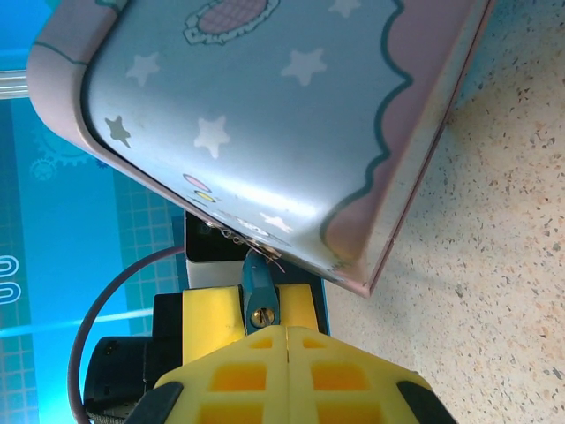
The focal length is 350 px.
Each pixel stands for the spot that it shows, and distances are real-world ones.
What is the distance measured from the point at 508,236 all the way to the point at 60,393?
835 millimetres

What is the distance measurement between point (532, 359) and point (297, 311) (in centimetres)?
12.6

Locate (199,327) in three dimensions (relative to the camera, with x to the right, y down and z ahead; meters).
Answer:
(-0.032, 0.043, 0.132)

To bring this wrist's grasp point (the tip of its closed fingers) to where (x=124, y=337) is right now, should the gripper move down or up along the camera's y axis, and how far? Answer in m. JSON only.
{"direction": "down", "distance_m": 0.056}

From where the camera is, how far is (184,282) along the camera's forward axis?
2.394ft

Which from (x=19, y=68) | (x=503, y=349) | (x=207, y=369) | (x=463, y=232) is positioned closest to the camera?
(x=207, y=369)

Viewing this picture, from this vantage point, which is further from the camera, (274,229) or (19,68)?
(19,68)

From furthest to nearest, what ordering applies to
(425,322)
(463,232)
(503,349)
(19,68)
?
(19,68) → (425,322) → (463,232) → (503,349)

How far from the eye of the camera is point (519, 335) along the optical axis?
0.174 meters

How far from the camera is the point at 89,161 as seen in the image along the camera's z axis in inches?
28.54

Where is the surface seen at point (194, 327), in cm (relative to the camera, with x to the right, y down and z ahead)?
(-3.4, 4.3, 13.3)

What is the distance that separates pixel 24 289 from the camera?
0.692m

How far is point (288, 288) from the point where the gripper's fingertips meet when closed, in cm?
4.6

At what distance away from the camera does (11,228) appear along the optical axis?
2.288 feet

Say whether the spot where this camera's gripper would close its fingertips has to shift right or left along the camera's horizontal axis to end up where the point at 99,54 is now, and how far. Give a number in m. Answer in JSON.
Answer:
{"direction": "left", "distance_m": 0.047}

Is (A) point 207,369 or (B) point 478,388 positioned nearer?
(A) point 207,369

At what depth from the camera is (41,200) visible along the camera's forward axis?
70.8 cm

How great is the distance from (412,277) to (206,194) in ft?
0.798

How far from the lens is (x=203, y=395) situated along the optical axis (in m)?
0.061

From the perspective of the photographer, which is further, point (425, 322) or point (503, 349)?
point (425, 322)

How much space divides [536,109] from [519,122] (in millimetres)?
10

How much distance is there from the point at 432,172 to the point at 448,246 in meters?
0.051

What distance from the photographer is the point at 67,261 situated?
0.706 metres

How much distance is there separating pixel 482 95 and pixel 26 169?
0.829 metres

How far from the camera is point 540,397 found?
16.5 cm

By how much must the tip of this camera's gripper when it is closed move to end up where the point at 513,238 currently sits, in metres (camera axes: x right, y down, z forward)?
(0.113, -0.023, 0.078)

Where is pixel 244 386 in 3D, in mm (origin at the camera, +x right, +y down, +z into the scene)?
(-9, 37, 74)
